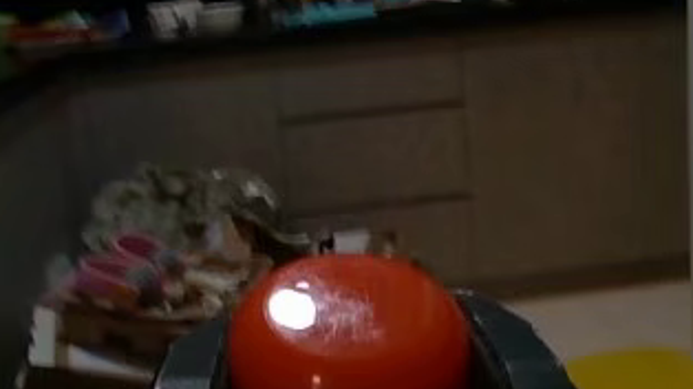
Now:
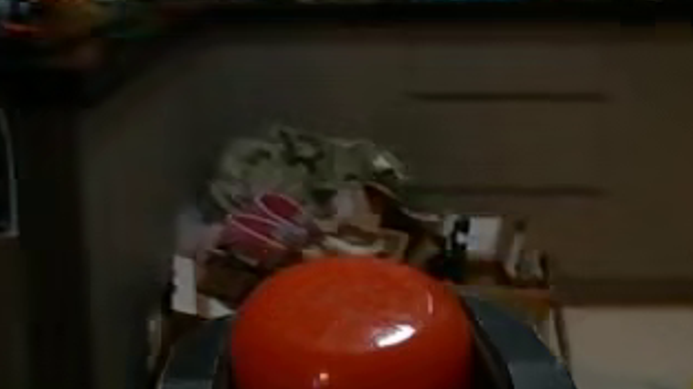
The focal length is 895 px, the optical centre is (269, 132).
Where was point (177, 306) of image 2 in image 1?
[34, 358]
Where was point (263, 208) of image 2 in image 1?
[120, 250]
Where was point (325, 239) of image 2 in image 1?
[187, 273]
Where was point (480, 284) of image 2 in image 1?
hidden
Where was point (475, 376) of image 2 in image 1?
on the gripper
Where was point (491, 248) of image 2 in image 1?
hidden
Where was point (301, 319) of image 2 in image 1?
on the gripper
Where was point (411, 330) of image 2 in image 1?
on the gripper
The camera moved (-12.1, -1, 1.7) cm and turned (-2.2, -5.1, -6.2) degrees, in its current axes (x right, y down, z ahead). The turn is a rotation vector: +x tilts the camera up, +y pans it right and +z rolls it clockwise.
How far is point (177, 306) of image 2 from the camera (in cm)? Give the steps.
Match in image 1: (34, 358)
Lens distortion: small
Without the rotation = (34, 358) rotated by (2.2, 5.1, 6.2) degrees = (98, 296)
Parallax in x = 98 - 177 = -79 px
Pixels from centre = 98 - 269 = -171 px
Depth = (focal length * move right - pixels from centre * move ahead) / parallax = (895 * (-12.1) - (-171) * 1.7) / (-79) = (-10829.5 - (-290.7)) / (-79) = -10538.8 / (-79) = 133.4 cm
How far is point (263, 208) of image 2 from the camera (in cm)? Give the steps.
Match in image 1: (120, 250)
Lens distortion: small
Without the rotation = (120, 250) rotated by (2.2, 5.1, 6.2) degrees = (191, 202)
Parallax in x = 191 - 263 = -72 px
Pixels from centre = 191 - 269 = -78 px
Depth = (focal length * move right - pixels from centre * move ahead) / parallax = (895 * (-12.1) - (-78) * 1.7) / (-72) = (-10829.5 - (-132.6)) / (-72) = -10696.9 / (-72) = 148.6 cm
